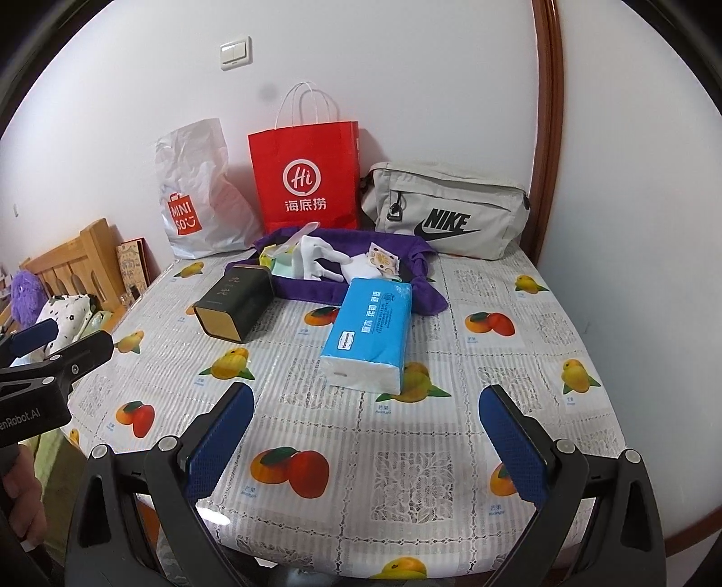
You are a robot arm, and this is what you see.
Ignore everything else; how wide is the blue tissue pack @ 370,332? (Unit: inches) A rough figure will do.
4 in
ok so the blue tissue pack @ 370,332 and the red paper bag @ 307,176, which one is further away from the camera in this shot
the red paper bag
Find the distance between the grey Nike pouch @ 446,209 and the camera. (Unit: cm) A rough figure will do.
53 cm
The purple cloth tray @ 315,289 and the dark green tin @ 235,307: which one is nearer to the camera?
the dark green tin
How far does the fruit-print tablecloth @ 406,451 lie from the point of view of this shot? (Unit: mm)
260 mm
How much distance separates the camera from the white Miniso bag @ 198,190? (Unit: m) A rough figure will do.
0.48 m
